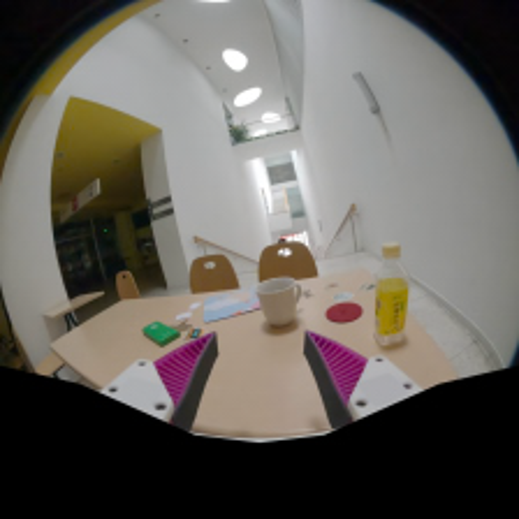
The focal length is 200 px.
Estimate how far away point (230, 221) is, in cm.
558.1
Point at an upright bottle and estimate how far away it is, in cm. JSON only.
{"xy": [392, 302], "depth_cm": 26.1}
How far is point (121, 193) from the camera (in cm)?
543.4
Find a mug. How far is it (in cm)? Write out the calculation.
Position in the image: (279, 302)
Opposite edges: (260, 302), (297, 302)
Size in pixels = 297 - 260 = 37 px
Physical size: about 8.3 cm
Distance from the camera = focal length * physical size / size in pixels = 200 * 8.3 / 37 = 44.9 cm
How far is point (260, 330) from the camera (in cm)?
44.9
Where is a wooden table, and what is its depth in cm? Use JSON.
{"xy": [256, 371], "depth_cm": 30.8}
